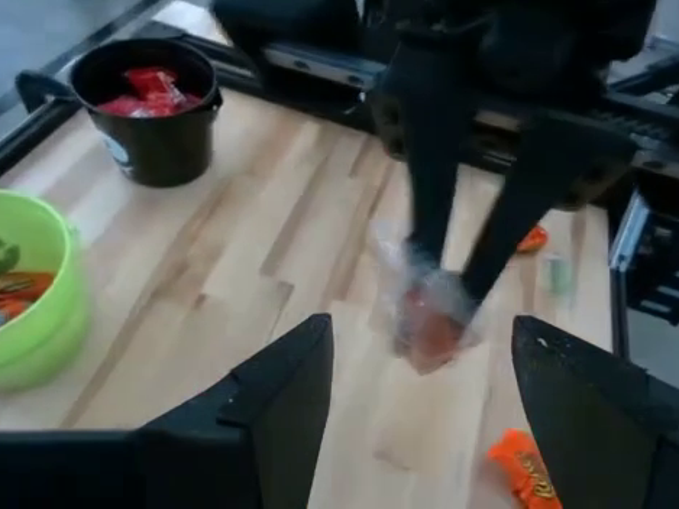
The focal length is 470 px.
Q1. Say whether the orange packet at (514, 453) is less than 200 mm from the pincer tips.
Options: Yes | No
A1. No

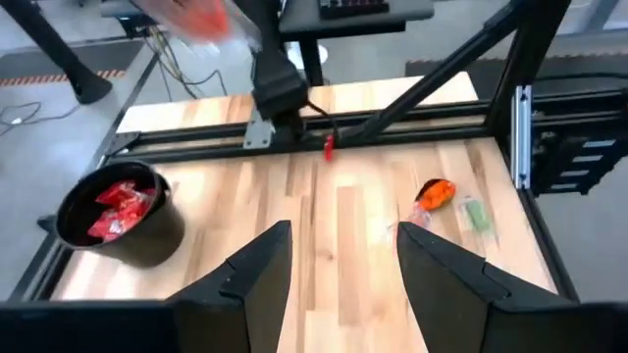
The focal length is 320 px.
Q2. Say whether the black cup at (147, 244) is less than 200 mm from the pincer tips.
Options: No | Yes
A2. No

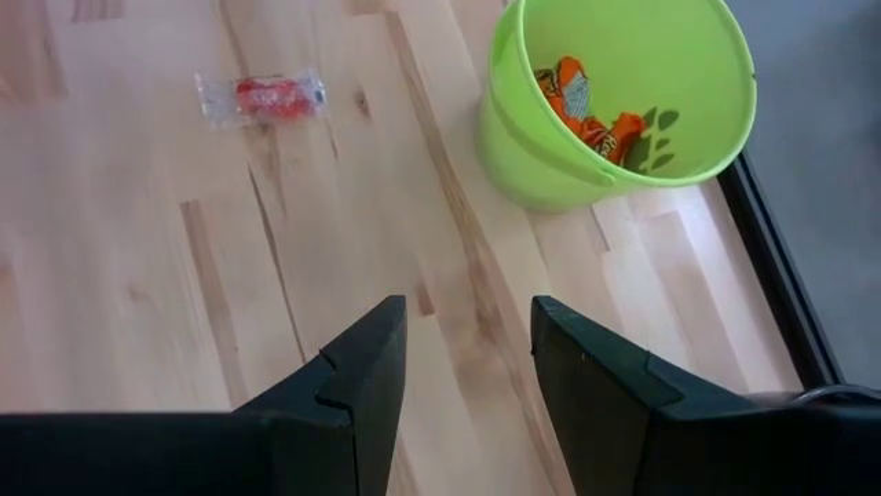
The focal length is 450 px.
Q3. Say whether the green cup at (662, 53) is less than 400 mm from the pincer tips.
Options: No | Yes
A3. Yes

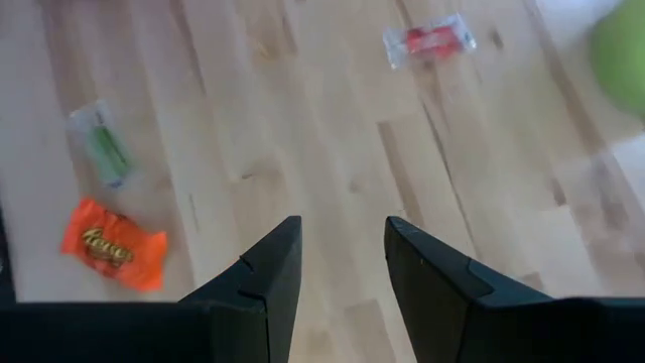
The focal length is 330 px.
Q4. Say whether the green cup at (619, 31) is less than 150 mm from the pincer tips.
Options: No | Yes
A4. No

